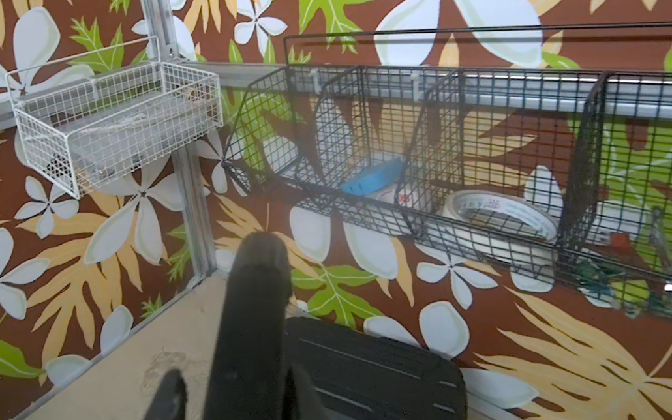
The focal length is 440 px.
### Say the depth of the spot at pixel (x=207, y=108). Use cm. Roughly is fine.
64 centimeters

### Say the depth of the spot at pixel (x=444, y=17). Use cm. Roughly is fine.
48 centimeters

### Say the depth of the spot at pixel (x=325, y=254). Use cm. Roughly is fine.
73 centimeters

